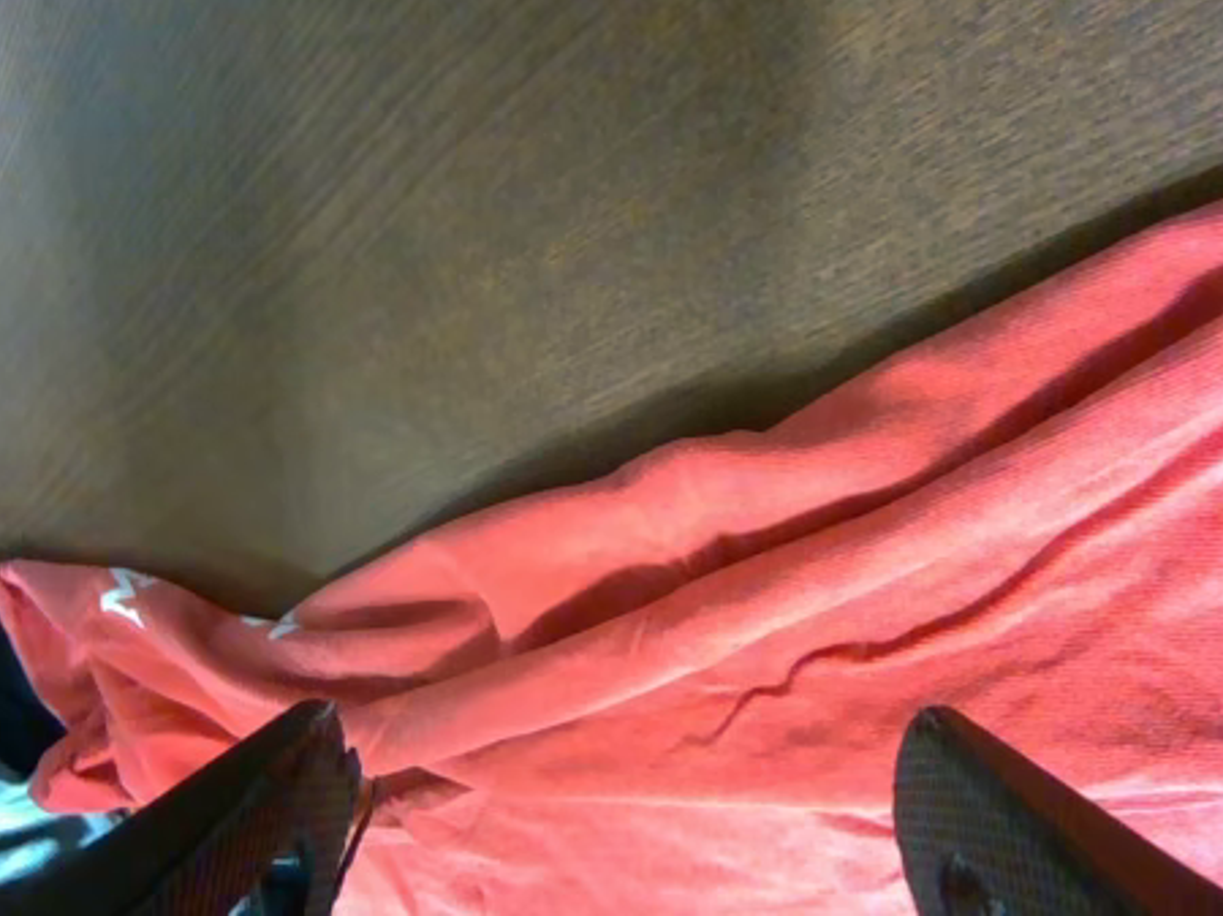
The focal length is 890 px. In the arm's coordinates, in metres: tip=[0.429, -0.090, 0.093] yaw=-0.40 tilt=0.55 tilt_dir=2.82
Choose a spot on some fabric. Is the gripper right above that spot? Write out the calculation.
Fabric: at (1115, 531)
Where the gripper would land: (874, 434)
Gap right in the picture ≈ 0.042 m
Gap up in the picture ≈ -0.009 m
Picture right, in the arm's axes = (cos(yaw), sin(yaw)) = (cos(-0.40), sin(-0.40)) = (0.921, -0.389)
Picture up, in the arm's axes = (-sin(yaw), cos(yaw)) = (0.389, 0.921)
Move = gap right × picture right + gap up × picture up = 0.042 × (0.921, -0.389) + (-0.009) × (0.389, 0.921) = (0.035, -0.025) m
Target = tip + move = (0.429, -0.090) + (0.035, -0.025) = (0.464, -0.115) m
Length of the move = √(0.035² + (-0.025)²) = 0.043 m
Lined up (within 0.02 m)? 0.043 ≥ 0.02, so no
